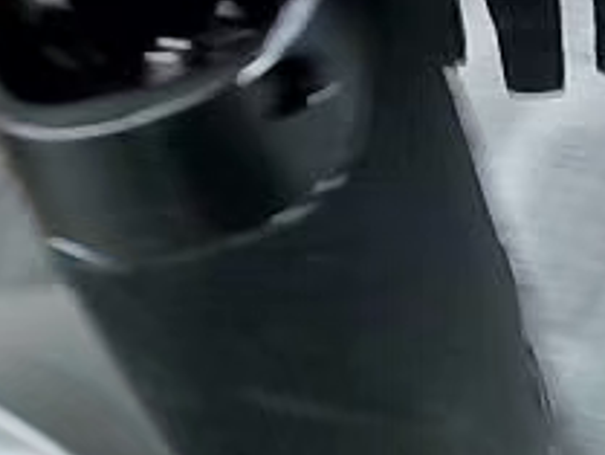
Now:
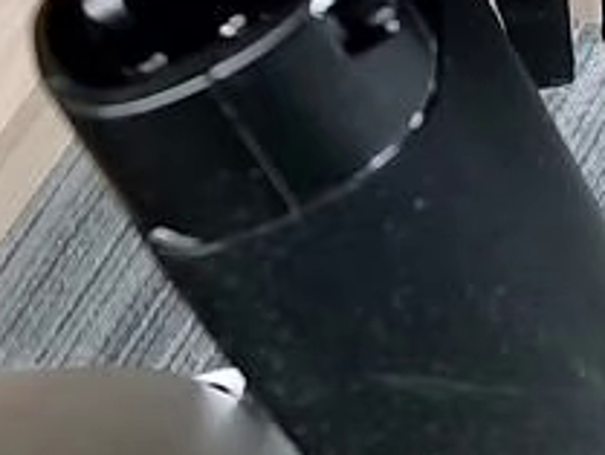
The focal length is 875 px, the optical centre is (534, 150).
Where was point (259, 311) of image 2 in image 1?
on the gripper
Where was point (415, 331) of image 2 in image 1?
on the gripper
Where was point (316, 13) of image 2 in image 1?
moved
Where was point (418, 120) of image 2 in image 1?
moved
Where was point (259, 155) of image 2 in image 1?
on the gripper
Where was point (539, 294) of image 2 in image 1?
on the gripper
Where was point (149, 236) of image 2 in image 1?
on the gripper
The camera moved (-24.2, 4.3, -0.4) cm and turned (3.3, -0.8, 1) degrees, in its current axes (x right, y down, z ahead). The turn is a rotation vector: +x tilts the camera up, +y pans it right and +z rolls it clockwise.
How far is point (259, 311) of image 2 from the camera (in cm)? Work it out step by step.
In image 1: it moves with the camera, so can't triangulate
Depth by eye ~ 6.2 cm
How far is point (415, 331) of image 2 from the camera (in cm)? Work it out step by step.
In image 1: it moves with the camera, so can't triangulate
Depth by eye ~ 6.6 cm
